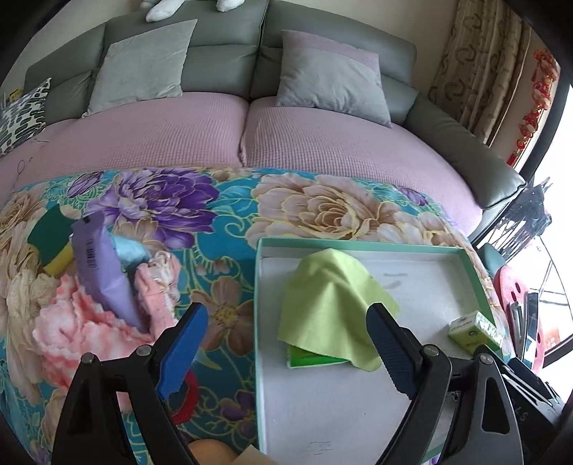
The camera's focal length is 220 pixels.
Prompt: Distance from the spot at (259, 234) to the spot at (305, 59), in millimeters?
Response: 649 mm.

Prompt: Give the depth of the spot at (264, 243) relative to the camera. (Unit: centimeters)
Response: 20.3 cm.

